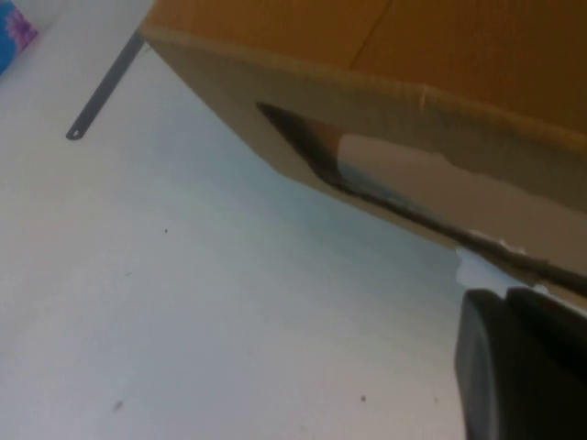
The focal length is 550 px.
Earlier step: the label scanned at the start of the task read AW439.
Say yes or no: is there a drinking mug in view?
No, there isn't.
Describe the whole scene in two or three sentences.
A brown box-like object with a long opening in its side sits on a pale, slightly speckled surface. A thin grey strip with a small hole at its end lies to the left, and part of something blue and pink shows in the top left corner. A dark gripper part reaches in from the bottom right.
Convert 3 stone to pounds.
Three stone is 42 pounds.
Depth to the thin metal strip seen at column 102, row 93, please. Measure in millimetres. A rough figure will do.
about 689 millimeters
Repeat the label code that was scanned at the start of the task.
AW439
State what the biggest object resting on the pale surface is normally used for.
Holding or storing things.
